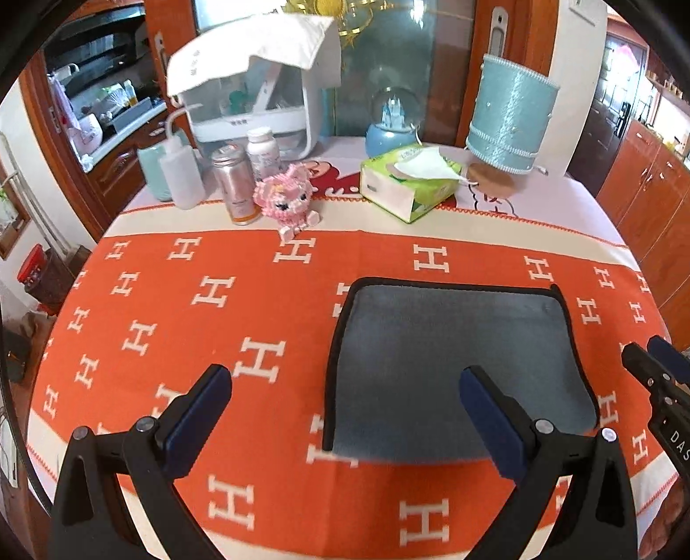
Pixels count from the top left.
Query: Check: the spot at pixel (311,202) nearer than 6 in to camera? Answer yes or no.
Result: No.
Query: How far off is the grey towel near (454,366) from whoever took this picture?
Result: About 9.4 in.
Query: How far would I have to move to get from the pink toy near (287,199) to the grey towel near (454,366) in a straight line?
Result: About 10.5 in.
